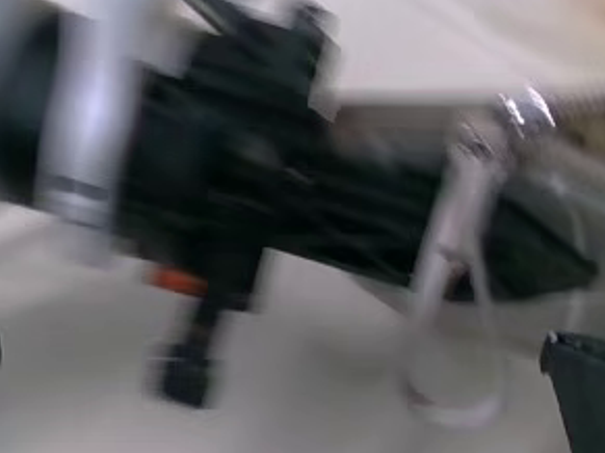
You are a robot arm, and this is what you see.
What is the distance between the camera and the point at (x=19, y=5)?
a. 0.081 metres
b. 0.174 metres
b.
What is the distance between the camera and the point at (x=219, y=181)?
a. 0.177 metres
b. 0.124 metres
a.
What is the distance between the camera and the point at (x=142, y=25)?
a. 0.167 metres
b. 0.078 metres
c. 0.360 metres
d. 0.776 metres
a.
